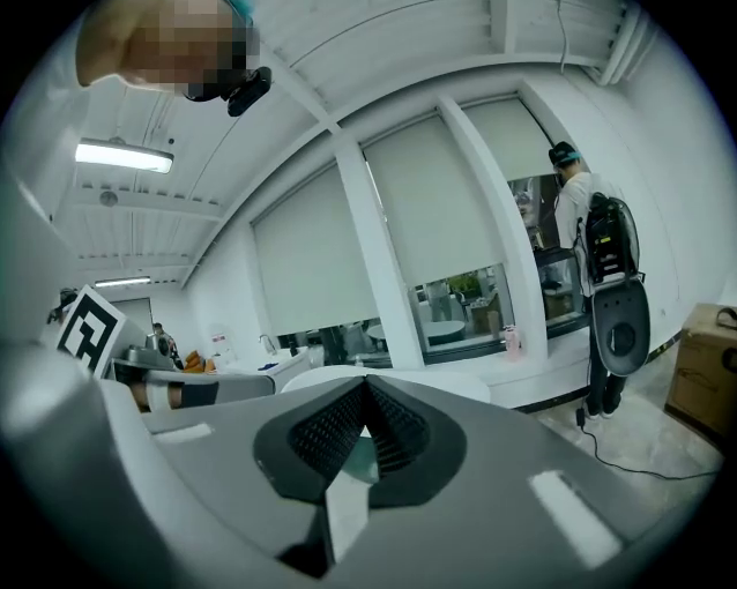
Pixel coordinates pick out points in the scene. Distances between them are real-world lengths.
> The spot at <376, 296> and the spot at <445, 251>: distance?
2.1 feet
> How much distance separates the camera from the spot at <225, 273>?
7.5 feet
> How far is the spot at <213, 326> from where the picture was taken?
8.6 feet
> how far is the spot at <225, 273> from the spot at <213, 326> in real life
3.9 feet
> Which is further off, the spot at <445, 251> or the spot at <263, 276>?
the spot at <263, 276>
